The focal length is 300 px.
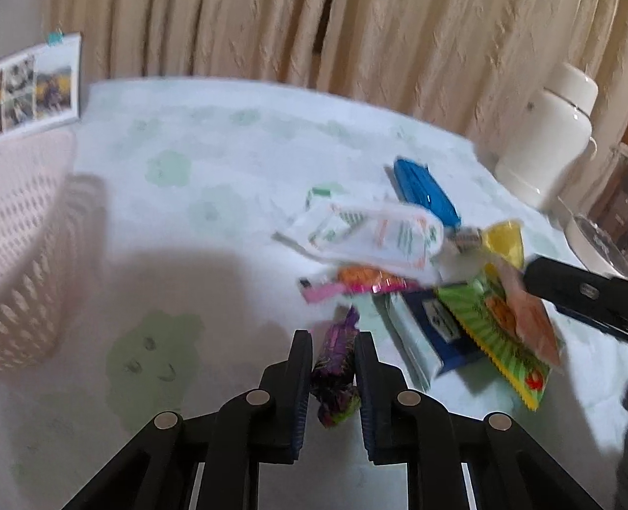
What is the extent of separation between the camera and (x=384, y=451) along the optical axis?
62mm

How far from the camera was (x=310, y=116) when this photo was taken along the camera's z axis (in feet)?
1.347

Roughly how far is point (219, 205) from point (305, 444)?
176 mm

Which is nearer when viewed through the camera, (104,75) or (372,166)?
(372,166)

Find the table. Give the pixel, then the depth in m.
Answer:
[212,243], 0.192 m

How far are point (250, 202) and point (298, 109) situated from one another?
0.814 ft

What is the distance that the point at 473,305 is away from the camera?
154mm

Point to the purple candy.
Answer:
[336,365]

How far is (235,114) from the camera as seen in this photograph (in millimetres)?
370

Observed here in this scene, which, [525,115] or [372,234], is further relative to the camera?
[525,115]

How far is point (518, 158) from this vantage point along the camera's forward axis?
0.371 m

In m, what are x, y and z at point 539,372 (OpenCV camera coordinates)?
(0.121, 0.063, 0.120)

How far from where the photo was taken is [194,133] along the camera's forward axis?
0.312 m

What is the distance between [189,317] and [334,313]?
81 millimetres

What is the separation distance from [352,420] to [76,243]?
0.209 m

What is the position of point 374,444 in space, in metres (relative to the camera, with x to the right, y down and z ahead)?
(0.015, 0.047, 0.064)

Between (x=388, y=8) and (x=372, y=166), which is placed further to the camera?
(x=388, y=8)

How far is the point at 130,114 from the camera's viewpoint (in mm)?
336

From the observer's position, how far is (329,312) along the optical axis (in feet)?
0.560
